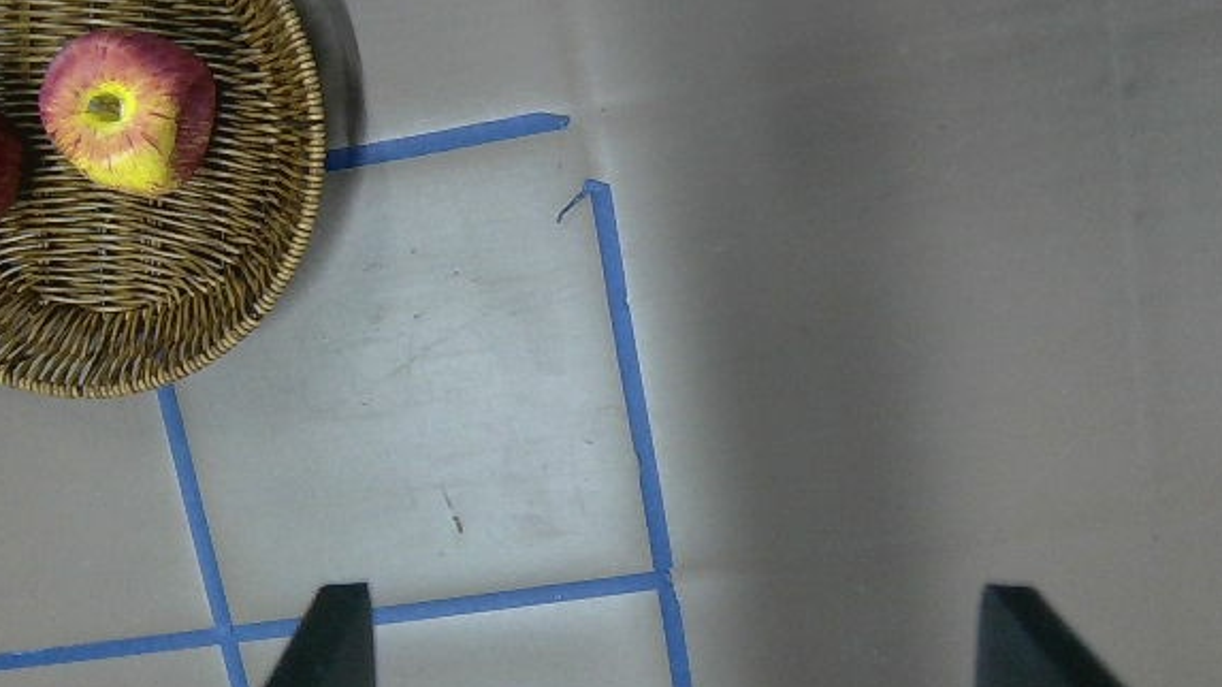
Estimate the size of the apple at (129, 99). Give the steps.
Real span ≈ 6.7 cm
Opposite edges: (101, 184), (151, 34)
Span in the image = sqrt((151 - 101)^2 + (184 - 34)^2) = 158 px
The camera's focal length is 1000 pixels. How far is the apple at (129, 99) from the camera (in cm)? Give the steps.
Distance from the camera = focal length * real span / span in the image = 1000 * 6.7 / 158 = 42.4 cm
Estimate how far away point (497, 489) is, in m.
0.51
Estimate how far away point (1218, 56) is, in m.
0.44
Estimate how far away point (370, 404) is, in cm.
50.2
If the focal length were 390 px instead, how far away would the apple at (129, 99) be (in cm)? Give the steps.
Distance from the camera = focal length * real span / span in the image = 390 * 6.7 / 158 = 16.5 cm
